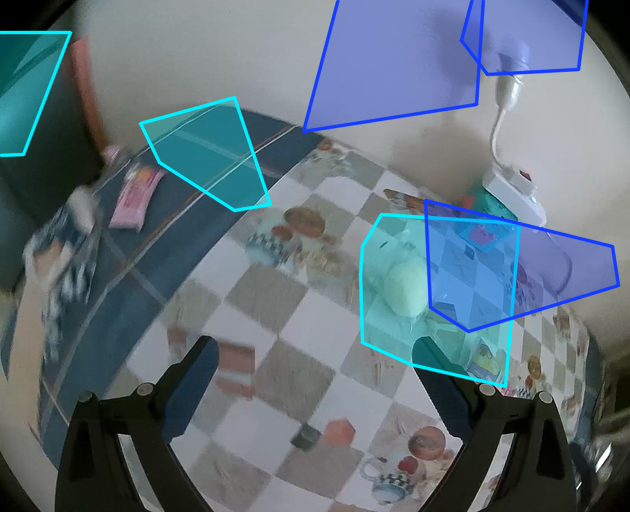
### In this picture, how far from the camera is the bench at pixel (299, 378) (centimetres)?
21.1 cm

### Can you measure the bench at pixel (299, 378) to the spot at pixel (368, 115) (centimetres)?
38.7 cm

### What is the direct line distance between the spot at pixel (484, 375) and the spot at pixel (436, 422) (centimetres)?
7.5 cm

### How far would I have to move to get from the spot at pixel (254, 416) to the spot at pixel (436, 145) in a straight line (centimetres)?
43.2 cm

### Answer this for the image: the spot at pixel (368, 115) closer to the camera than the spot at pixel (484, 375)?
no

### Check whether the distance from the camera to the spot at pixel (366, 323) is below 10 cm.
no

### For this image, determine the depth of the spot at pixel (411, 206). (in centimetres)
34.5 cm

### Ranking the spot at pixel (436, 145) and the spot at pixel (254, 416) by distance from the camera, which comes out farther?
the spot at pixel (436, 145)

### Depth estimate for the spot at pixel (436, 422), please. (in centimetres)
20.3 cm

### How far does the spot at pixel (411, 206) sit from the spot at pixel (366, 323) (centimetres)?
20.7 cm

